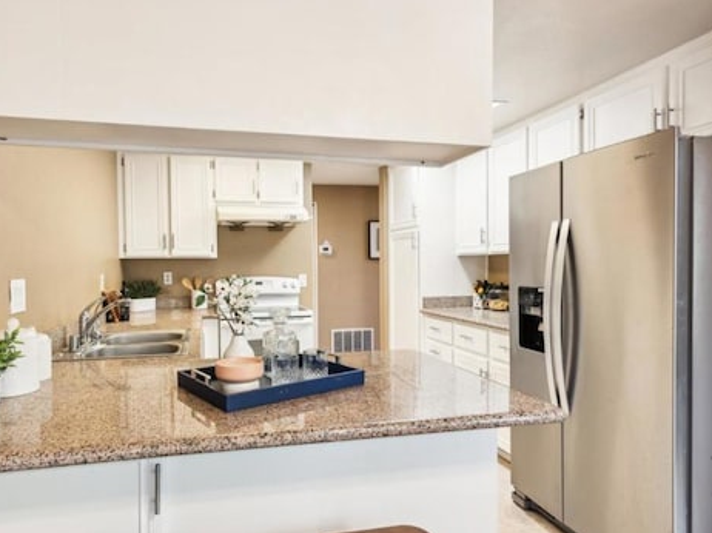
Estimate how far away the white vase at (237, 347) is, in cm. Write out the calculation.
Endpoints: (224, 352), (255, 352)
Actual size ≈ 10.0 cm
Size in the image = 255 - 224 = 31 px
Focal length ≈ 500 px
Distance from the camera = focal length * actual size / size in the image = 500 * 10.0 / 31 = 161.3 cm
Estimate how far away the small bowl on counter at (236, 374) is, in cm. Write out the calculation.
Endpoints: (214, 373), (263, 373)
Actual size ≈ 13.2 cm
Size in the image = 263 - 214 = 49 px
Distance from the camera = focal length * actual size / size in the image = 500 * 13.2 / 49 = 134.7 cm
